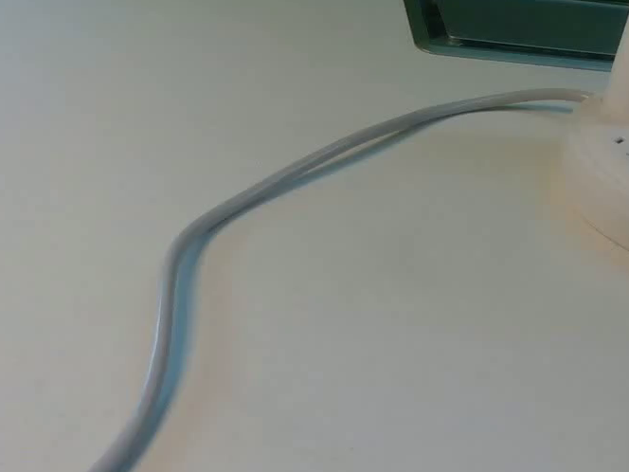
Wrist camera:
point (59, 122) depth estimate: 40.3 centimeters
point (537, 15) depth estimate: 56.2 centimeters
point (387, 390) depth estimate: 29.4 centimeters
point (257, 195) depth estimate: 37.4 centimeters
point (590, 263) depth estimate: 36.1 centimeters
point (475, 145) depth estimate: 42.6 centimeters
